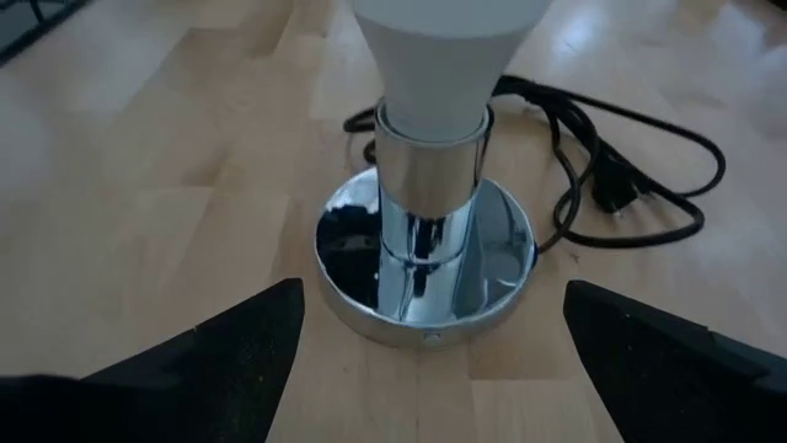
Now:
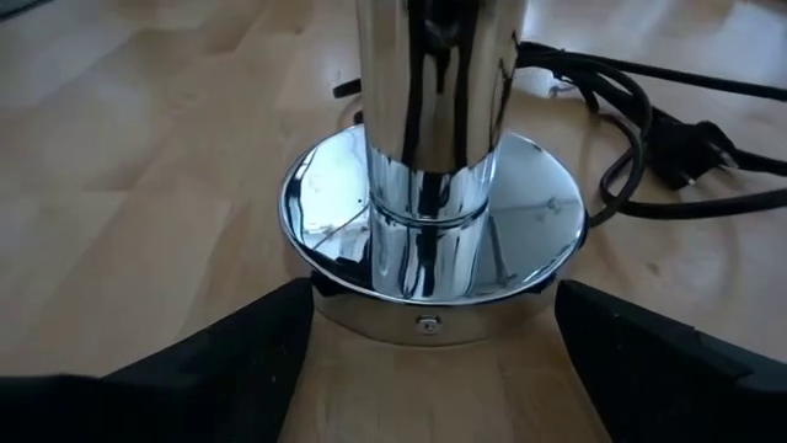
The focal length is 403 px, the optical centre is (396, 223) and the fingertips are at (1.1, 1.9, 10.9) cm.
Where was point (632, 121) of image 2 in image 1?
[585, 146]
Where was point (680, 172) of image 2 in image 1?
[611, 203]
